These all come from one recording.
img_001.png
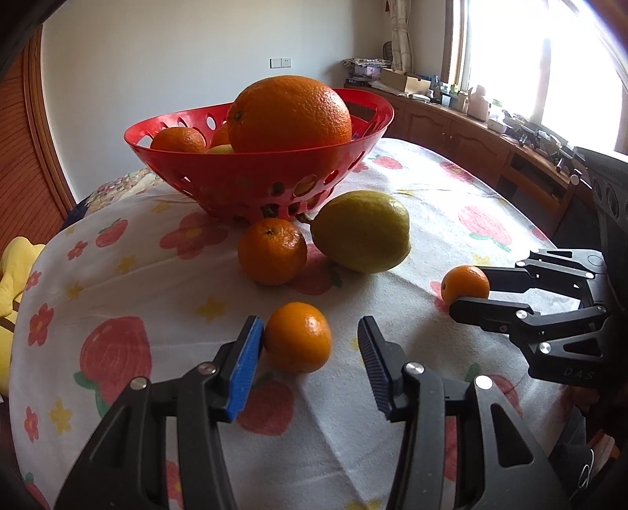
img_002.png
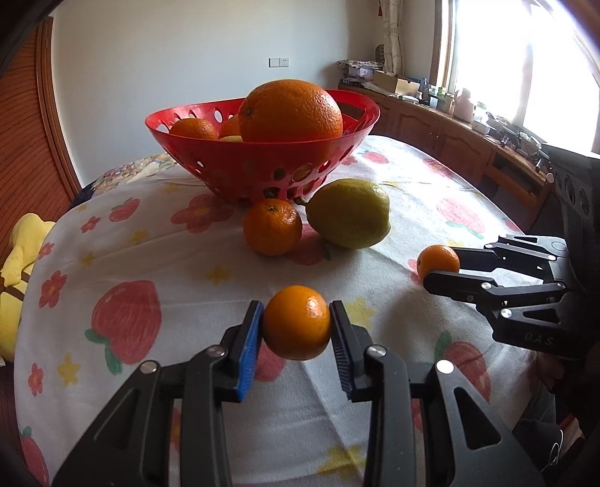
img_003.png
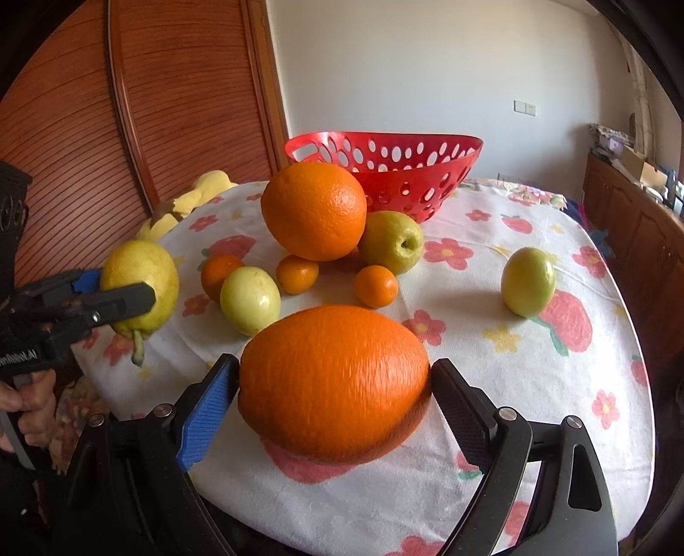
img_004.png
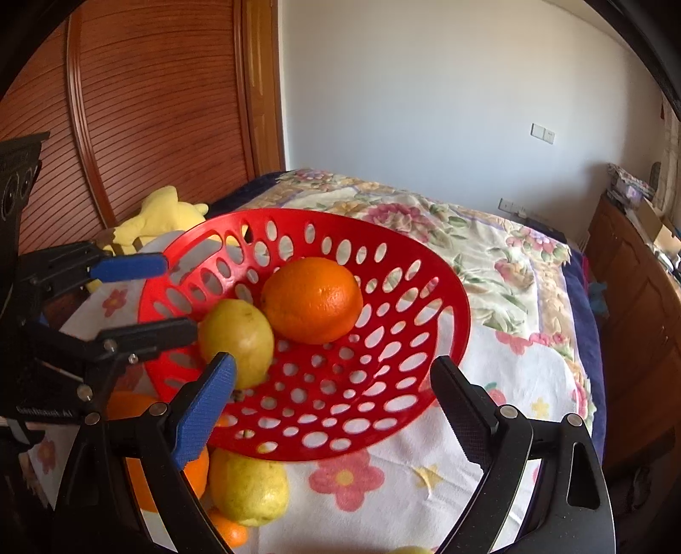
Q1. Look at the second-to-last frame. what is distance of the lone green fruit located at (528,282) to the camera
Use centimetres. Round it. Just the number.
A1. 16

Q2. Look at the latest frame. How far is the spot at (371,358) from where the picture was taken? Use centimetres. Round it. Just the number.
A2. 24

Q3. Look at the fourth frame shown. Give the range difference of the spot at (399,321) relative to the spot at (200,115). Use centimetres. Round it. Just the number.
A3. -52

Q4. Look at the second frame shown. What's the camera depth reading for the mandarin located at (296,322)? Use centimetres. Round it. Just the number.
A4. 10

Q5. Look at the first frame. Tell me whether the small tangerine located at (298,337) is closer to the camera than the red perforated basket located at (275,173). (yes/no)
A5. yes

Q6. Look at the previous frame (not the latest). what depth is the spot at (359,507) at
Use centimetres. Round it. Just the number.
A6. 10

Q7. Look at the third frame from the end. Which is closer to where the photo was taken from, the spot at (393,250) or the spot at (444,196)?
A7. spot at (393,250)

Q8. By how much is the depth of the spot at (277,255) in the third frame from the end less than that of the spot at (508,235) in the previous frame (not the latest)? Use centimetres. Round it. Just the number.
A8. 8

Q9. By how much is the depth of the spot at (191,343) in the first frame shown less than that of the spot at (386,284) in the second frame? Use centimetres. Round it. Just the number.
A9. 4

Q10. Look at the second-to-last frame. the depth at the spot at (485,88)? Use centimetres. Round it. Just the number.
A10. 123

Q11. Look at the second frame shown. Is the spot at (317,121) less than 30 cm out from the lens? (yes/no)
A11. yes

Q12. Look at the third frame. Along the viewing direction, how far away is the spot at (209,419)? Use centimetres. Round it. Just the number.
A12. 8

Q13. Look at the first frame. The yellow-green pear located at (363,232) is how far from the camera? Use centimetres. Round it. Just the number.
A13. 14

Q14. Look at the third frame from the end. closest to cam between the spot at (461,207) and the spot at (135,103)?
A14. spot at (461,207)

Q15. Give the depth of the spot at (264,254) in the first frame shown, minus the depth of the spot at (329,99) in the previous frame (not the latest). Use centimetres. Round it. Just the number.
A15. -162

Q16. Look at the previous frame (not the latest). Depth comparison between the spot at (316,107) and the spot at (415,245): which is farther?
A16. spot at (316,107)

